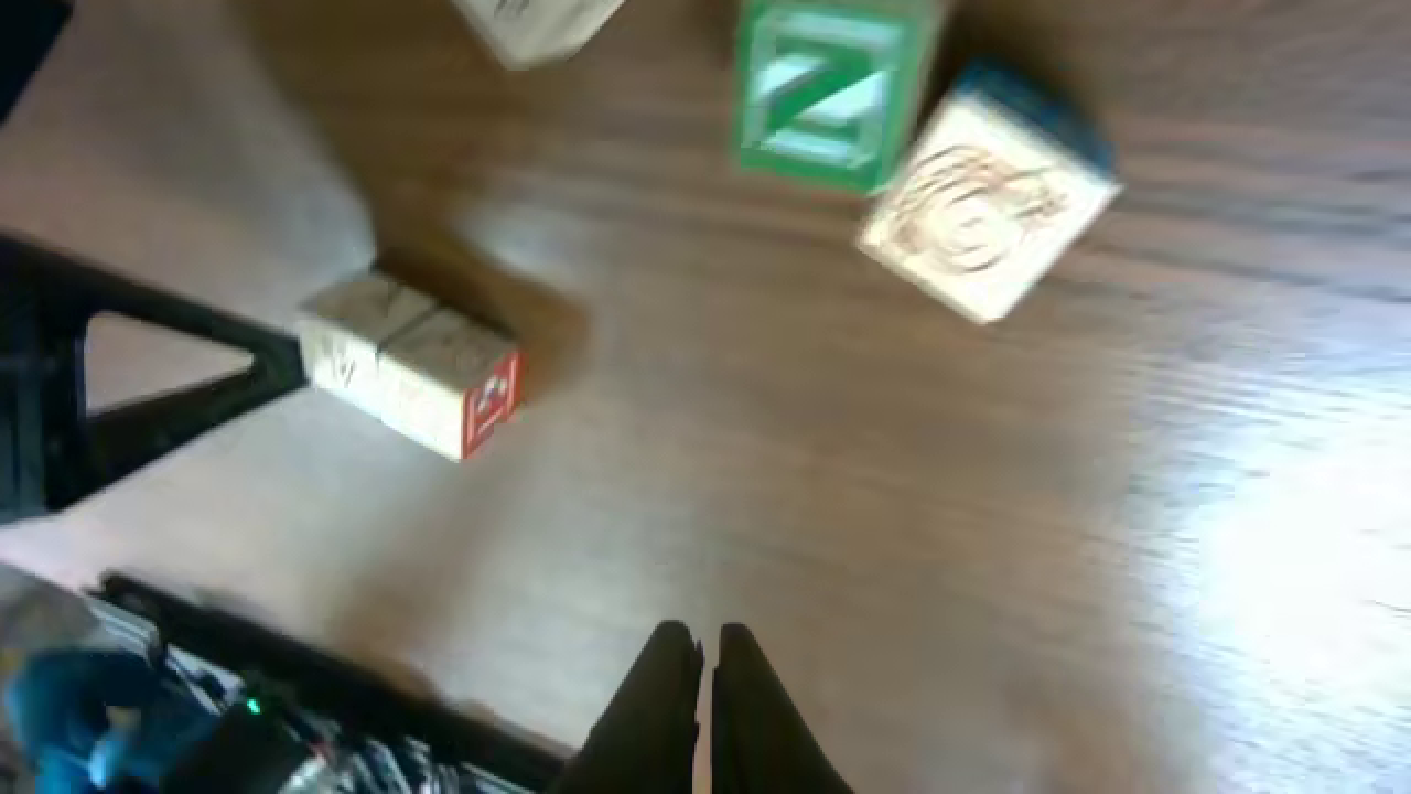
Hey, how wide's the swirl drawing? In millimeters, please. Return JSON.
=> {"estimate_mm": 24}
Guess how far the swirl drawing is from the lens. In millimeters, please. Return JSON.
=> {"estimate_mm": 131}
